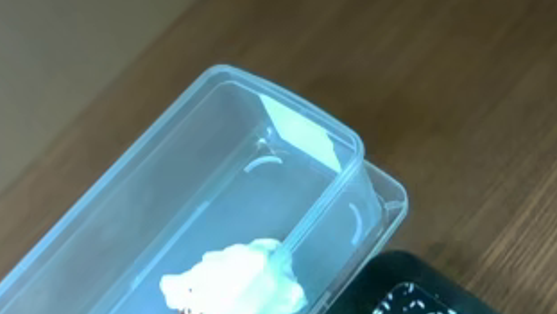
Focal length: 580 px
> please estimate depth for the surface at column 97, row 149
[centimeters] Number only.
67.6
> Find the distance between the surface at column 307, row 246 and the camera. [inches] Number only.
16.3
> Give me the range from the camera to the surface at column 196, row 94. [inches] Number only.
19.7
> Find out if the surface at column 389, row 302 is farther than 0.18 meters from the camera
Yes.
